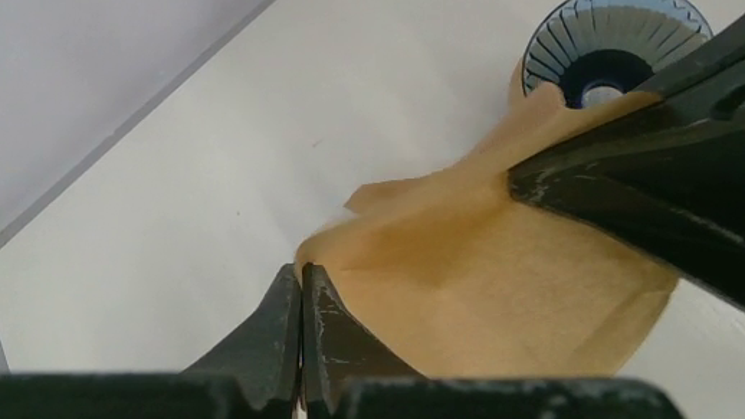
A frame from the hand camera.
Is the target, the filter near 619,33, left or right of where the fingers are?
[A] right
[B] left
A
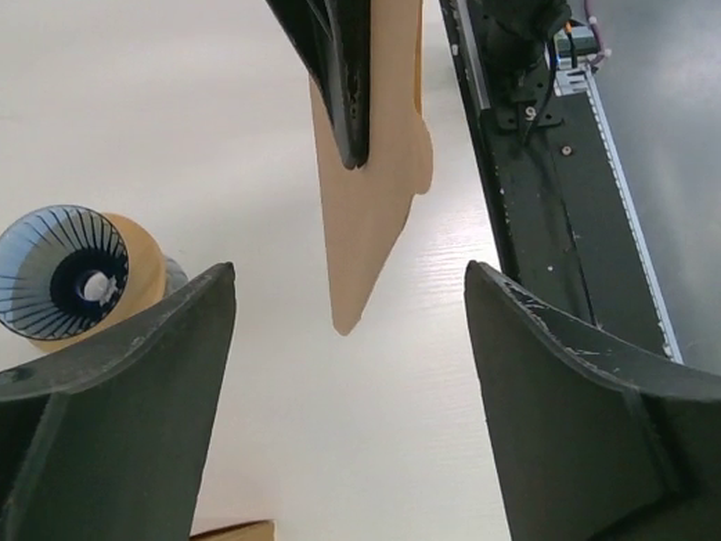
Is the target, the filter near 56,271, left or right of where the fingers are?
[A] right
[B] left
B
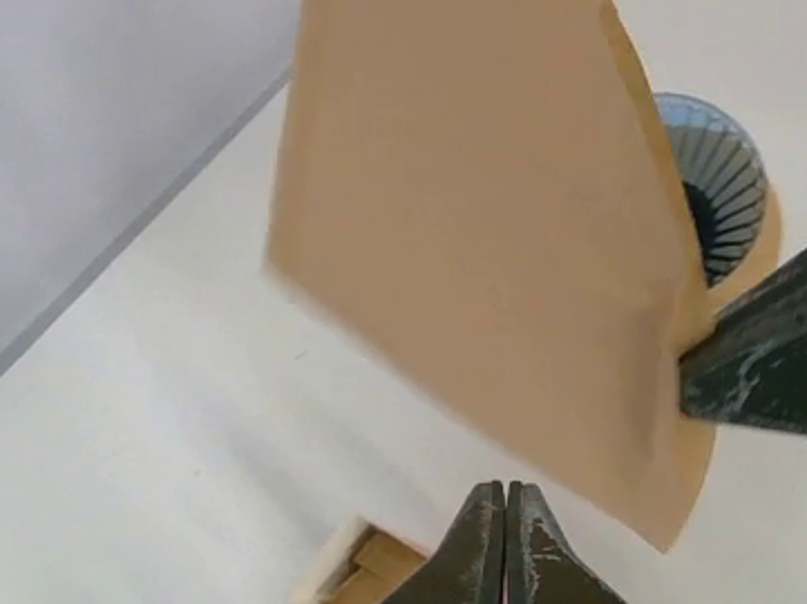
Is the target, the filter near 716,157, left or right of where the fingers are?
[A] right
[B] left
A
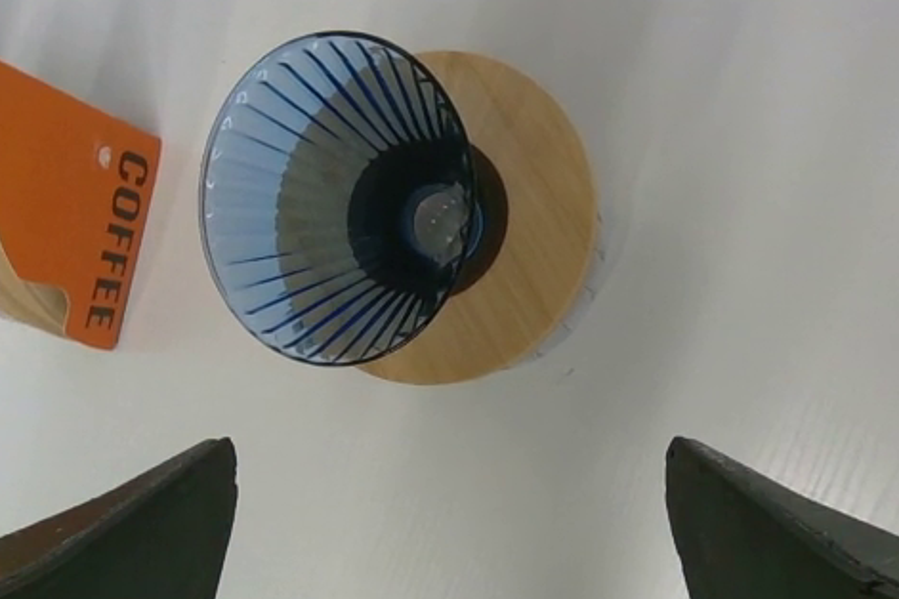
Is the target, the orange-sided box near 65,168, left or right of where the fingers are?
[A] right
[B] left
B
